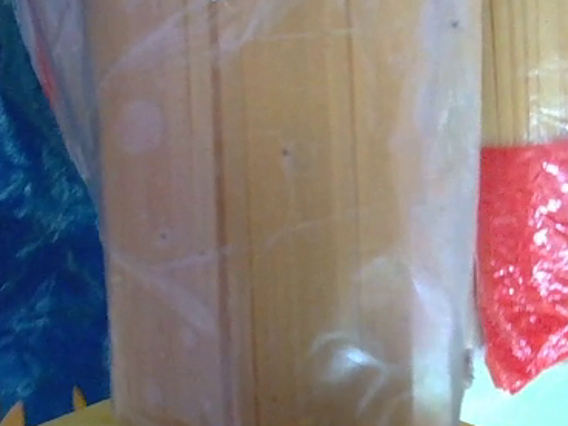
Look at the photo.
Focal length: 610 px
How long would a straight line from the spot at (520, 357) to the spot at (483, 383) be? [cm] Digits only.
2.1
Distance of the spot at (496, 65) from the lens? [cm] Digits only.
16.0
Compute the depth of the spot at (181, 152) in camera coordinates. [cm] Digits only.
5.7
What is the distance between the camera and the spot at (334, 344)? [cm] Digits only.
5.8
